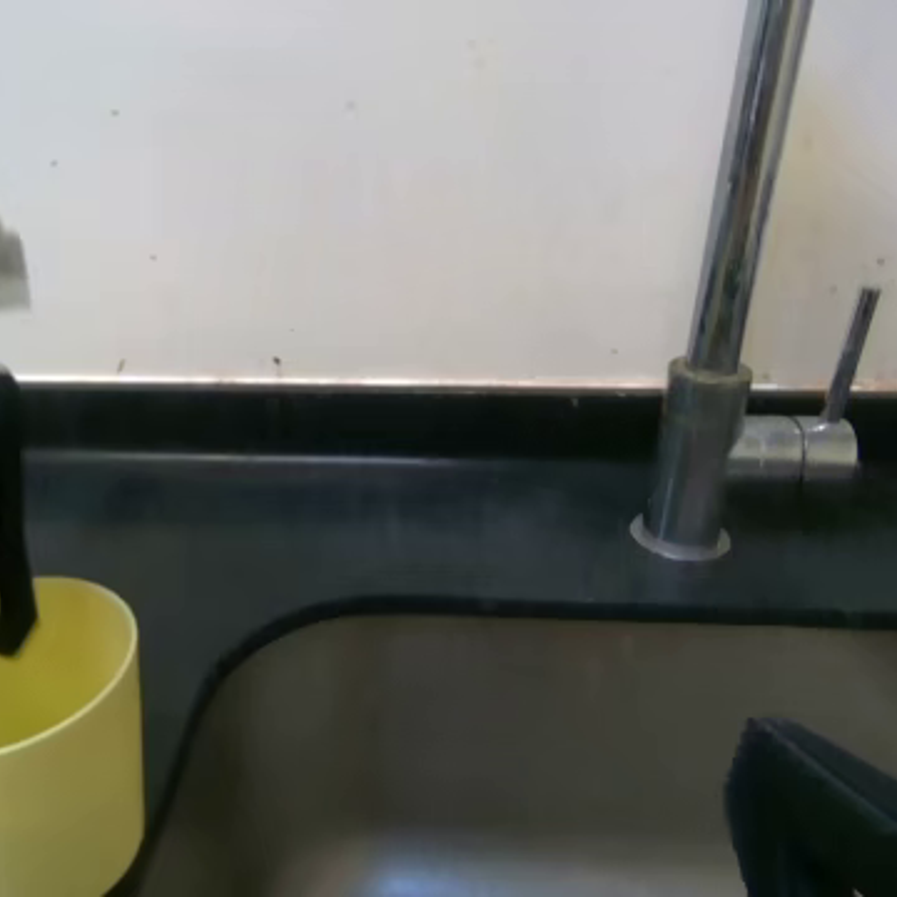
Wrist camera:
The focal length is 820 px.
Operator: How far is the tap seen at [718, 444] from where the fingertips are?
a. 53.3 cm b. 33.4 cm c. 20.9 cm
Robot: b
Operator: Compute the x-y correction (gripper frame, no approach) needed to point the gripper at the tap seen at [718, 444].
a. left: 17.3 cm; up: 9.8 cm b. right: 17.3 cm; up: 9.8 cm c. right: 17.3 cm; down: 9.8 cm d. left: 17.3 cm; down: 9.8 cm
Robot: c
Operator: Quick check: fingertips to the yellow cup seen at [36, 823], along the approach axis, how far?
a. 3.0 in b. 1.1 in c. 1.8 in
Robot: a
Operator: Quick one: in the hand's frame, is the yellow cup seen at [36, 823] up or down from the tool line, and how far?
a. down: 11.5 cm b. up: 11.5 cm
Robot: a
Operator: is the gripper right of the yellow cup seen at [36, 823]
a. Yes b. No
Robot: a
